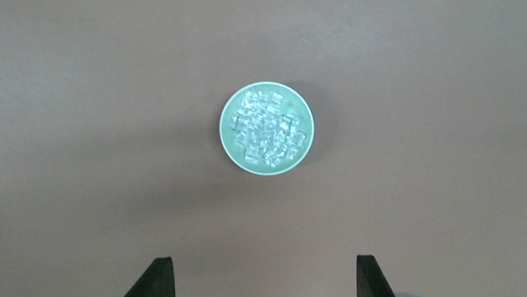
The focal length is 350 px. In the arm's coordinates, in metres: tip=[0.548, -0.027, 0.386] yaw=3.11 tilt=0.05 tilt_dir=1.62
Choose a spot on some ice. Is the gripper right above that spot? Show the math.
Ice: at (266, 125)
Where the gripper would land: (277, 138)
Gap right in the picture: about -0.016 m
Gap up in the picture: about 0.020 m
Picture right, in the arm's axes = (cos(yaw), sin(yaw)) = (cos(3.11), sin(3.11)) = (-1.000, 0.032)
Picture up, in the arm's axes = (-sin(yaw), cos(yaw)) = (-0.032, -1.000)
Move = gap right * picture right + gap up * picture up = -0.016 * (-1.000, 0.032) + 0.020 * (-0.032, -1.000) = (0.015, -0.021) m
Goal = tip + move = (0.548, -0.027) + (0.015, -0.021) = (0.563, -0.048) m
Length of the move = sqrt(0.015^2 + (-0.021)^2) = 0.026 m
Lined up (within 0.02 m)? 0.026 >= 0.02, so no
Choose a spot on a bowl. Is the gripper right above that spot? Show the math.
Bowl: at (225, 133)
Where the gripper would land: (277, 138)
Gap right in the picture: about -0.074 m
Gap up in the picture: about 0.011 m
Picture right, in the arm's axes = (cos(yaw), sin(yaw)) = (cos(3.11), sin(3.11)) = (-1.000, 0.032)
Picture up, in the arm's axes = (-sin(yaw), cos(yaw)) = (-0.032, -1.000)
Move = gap right * picture right + gap up * picture up = -0.074 * (-1.000, 0.032) + 0.011 * (-0.032, -1.000) = (0.074, -0.013) m
Goal = tip + move = (0.548, -0.027) + (0.074, -0.013) = (0.622, -0.040) m
Length of the move = sqrt(0.074^2 + (-0.013)^2) = 0.075 m
Lined up (within 0.02 m)? 0.075 >= 0.02, so no
